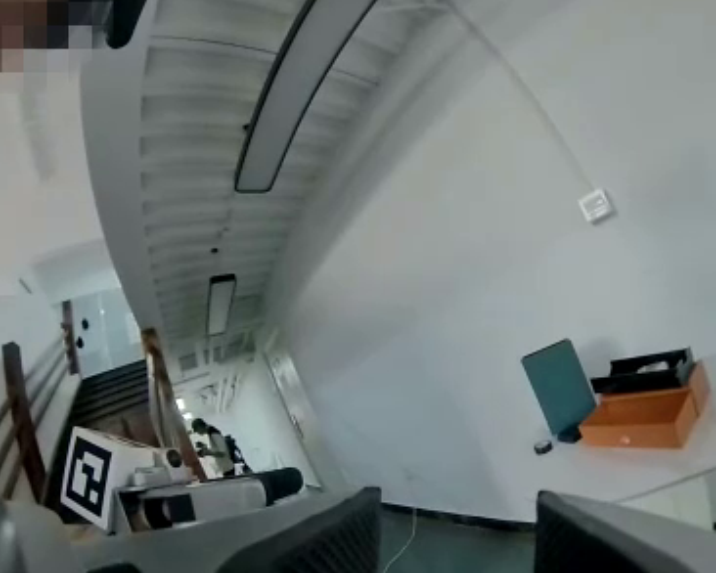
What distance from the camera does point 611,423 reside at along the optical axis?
1.577ft

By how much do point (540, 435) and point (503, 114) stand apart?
3.686 ft

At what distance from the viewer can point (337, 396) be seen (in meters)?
2.410

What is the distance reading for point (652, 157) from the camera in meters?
0.569

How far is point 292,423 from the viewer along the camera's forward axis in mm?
3713

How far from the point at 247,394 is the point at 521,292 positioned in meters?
4.722

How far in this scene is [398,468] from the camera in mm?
1867

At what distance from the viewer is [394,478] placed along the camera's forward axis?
1.945 meters

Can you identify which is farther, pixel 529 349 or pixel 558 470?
pixel 529 349

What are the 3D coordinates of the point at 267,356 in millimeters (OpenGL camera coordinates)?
(-1226, -886, -3959)

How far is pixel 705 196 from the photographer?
0.451 m

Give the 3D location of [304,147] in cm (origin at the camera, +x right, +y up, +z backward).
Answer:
(-35.4, 85.3, -188.2)

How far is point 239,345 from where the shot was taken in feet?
14.074

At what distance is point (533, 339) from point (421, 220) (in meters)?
0.741

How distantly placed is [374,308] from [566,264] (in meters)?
1.124

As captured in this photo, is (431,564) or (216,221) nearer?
(431,564)

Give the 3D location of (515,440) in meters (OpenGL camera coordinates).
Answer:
(0.664, -0.670, -1.038)

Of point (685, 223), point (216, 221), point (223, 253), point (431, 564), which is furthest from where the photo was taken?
point (223, 253)

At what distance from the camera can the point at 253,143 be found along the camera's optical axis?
1.302 metres

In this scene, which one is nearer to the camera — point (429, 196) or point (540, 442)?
point (540, 442)

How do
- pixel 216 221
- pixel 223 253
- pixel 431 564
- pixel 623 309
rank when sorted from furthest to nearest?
1. pixel 223 253
2. pixel 216 221
3. pixel 431 564
4. pixel 623 309

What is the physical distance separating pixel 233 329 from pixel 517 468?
11.047 ft

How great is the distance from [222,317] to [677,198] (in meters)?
3.241
